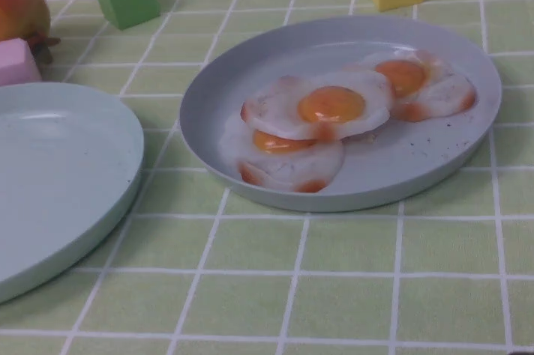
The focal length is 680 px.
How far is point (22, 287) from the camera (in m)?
0.319
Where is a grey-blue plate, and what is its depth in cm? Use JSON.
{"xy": [396, 164], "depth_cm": 36.9}
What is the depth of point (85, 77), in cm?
47.7
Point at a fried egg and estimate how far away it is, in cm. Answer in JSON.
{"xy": [326, 108], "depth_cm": 38.1}
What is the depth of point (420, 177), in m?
0.337
